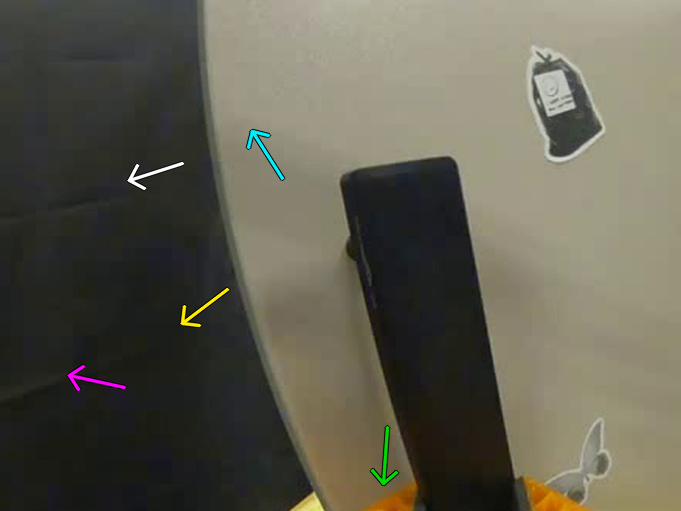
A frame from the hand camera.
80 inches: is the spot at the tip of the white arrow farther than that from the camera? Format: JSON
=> {"estimate": false}
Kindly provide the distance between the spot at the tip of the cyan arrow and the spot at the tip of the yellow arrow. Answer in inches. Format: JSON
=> {"estimate_in": 41.5}
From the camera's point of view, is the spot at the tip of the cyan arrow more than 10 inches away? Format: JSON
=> {"estimate": false}
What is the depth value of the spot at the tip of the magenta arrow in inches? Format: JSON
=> {"estimate_in": 36.2}
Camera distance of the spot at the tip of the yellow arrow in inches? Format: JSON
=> {"estimate_in": 43.0}
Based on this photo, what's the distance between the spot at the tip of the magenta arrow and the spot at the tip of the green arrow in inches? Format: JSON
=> {"estimate_in": 39.4}
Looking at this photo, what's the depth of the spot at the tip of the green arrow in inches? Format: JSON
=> {"estimate_in": 5.2}
